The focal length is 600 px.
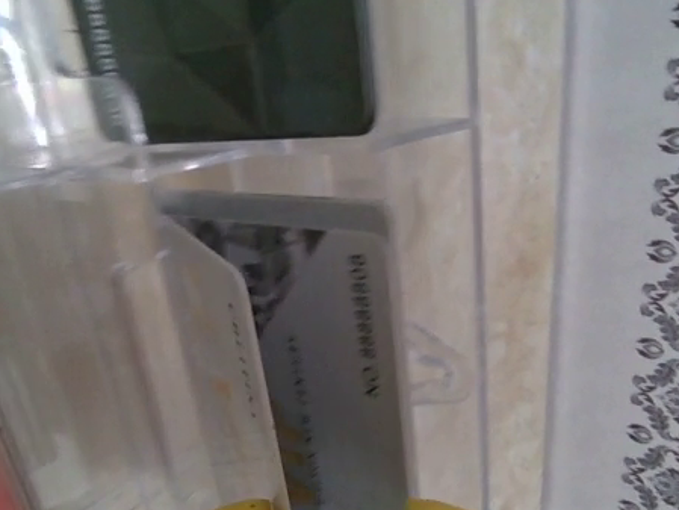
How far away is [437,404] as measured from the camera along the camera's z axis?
10.93 inches

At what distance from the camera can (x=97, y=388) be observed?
0.161 m

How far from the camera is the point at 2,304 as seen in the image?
141 mm

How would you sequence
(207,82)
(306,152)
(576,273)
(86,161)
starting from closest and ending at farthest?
(207,82) → (86,161) → (306,152) → (576,273)

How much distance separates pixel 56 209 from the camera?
147mm

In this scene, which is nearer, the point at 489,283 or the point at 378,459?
the point at 378,459

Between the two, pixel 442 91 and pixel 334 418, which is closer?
pixel 334 418

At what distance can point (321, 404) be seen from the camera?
0.105 metres

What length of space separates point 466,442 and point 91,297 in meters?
0.213

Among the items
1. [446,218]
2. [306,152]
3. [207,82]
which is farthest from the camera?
[446,218]

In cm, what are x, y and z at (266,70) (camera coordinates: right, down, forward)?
(-1.1, -2.7, 8.9)

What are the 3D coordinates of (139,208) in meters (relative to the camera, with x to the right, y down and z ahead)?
(-0.054, -0.012, 0.161)

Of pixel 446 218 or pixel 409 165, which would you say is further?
pixel 446 218

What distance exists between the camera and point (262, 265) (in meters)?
0.102

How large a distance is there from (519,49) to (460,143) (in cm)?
5.7

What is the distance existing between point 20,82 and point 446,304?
0.189 m

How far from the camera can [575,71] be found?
318 millimetres

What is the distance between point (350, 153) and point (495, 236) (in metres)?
0.106

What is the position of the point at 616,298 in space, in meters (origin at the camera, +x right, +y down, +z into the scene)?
(0.163, 0.026, 0.349)

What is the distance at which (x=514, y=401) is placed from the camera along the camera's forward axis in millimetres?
329

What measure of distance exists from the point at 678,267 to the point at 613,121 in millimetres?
86

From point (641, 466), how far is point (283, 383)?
1.127ft

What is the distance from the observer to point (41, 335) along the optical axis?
0.149 m
